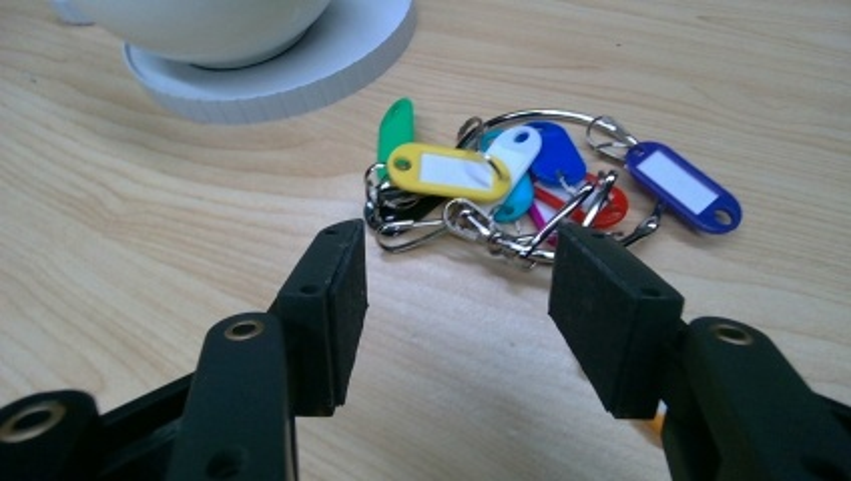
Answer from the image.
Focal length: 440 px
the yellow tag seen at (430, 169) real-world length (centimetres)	5
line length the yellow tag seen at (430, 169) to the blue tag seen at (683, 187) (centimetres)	10
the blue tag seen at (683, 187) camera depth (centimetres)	17
